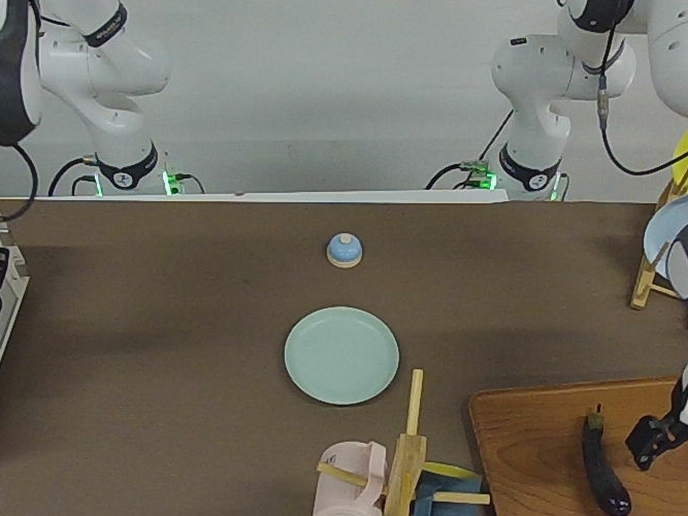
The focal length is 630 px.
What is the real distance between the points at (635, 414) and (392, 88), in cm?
115.1
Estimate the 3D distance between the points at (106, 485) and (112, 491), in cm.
1.3
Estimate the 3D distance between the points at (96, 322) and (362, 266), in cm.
47.1
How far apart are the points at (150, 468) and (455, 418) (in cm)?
46.2
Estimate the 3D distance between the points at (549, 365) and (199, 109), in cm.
123.2
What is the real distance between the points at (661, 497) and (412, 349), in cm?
41.9
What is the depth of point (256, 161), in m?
1.942
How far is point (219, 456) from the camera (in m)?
0.934
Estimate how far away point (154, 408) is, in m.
0.977
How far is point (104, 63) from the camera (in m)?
1.075
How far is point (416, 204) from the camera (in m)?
1.248
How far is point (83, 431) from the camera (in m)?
0.952
